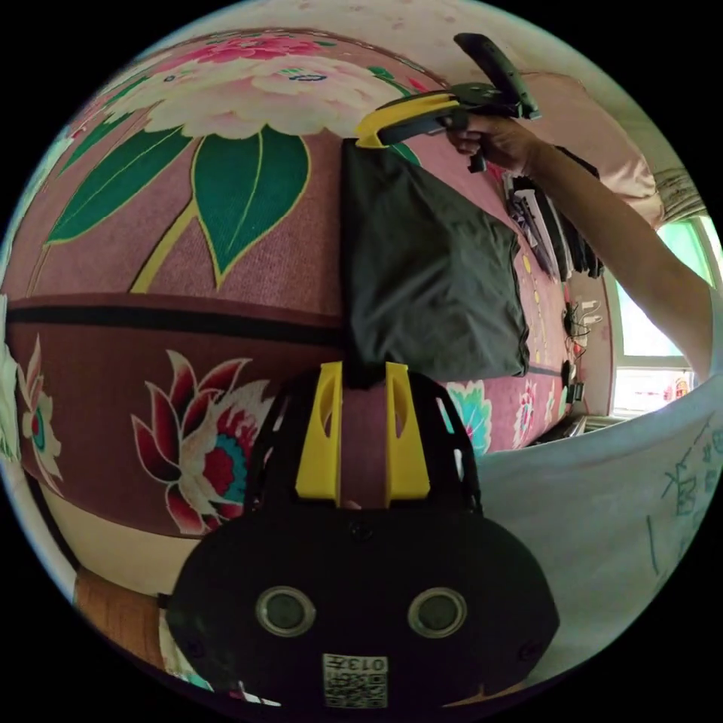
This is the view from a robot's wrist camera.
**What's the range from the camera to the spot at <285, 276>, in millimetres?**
176

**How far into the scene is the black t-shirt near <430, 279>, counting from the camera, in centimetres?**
24.4

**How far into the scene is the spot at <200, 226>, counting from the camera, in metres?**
0.132

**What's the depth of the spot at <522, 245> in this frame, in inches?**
19.2

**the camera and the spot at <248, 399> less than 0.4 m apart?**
yes

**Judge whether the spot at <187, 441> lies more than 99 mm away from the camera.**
yes

